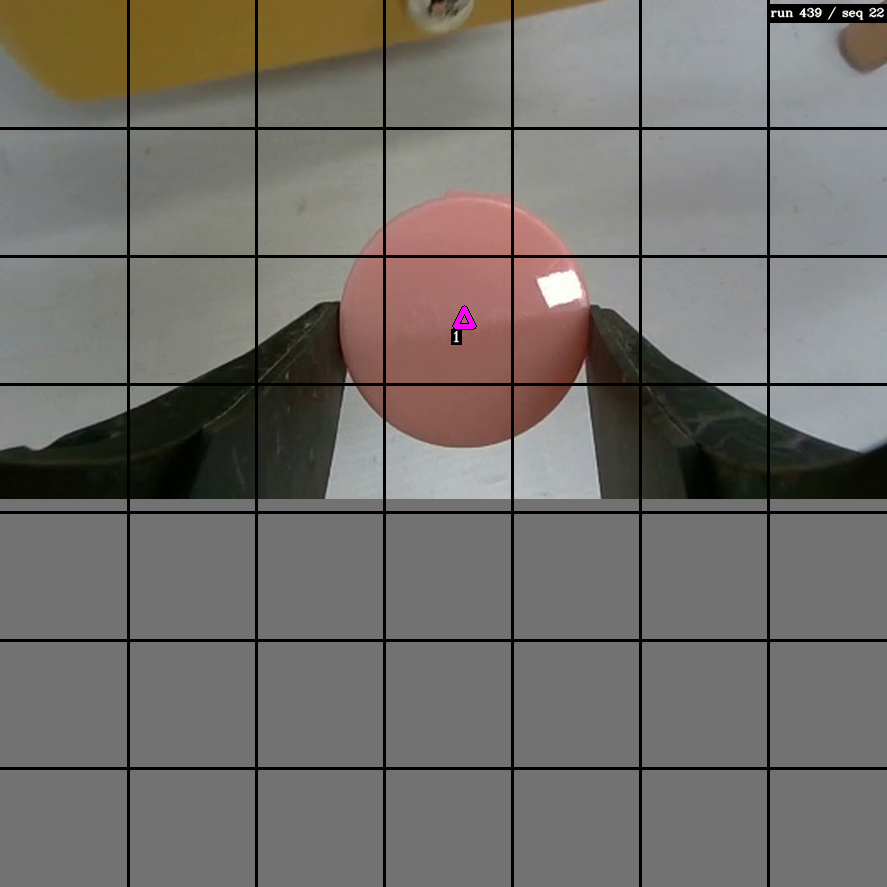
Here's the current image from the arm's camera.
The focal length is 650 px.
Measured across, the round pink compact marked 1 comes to 5.5 cm.
